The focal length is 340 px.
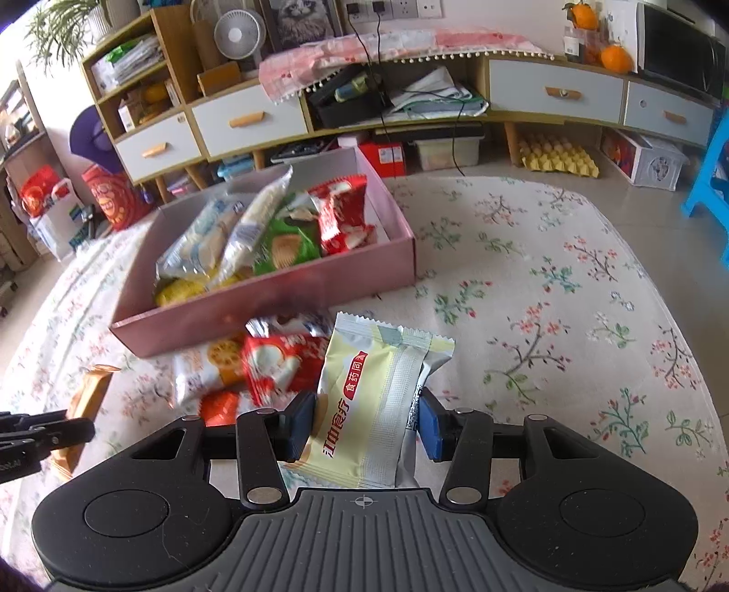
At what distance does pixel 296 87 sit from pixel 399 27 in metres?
0.442

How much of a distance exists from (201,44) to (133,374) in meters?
1.132

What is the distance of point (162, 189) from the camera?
3.647 ft

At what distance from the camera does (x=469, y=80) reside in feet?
2.848

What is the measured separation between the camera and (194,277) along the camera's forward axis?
0.266 meters

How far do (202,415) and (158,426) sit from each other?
0.045 meters

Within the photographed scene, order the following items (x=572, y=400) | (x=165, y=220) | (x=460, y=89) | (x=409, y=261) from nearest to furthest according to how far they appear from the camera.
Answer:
(x=572, y=400) → (x=409, y=261) → (x=165, y=220) → (x=460, y=89)

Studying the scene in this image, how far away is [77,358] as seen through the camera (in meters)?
0.268

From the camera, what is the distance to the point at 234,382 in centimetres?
21.2

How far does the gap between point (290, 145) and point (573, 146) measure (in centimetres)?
103.5

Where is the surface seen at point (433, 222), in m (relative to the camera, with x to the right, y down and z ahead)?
(0.064, -0.088, 0.310)

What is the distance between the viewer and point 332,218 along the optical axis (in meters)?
0.246

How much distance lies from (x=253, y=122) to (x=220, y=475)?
1.028 meters

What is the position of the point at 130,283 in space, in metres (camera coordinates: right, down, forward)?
(-0.218, -0.029, 0.262)

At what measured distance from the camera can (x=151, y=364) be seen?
0.806 feet

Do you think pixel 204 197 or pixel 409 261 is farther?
pixel 204 197

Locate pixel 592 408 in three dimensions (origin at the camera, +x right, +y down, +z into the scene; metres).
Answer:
(0.138, 0.057, 0.168)

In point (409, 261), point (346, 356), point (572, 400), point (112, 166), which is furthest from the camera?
point (112, 166)

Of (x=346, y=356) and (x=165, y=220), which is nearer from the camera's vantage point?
(x=346, y=356)

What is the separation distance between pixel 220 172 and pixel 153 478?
1234 mm

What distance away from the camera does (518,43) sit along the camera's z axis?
2.177 ft

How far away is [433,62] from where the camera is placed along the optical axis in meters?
0.811

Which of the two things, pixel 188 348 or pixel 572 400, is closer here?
pixel 572 400
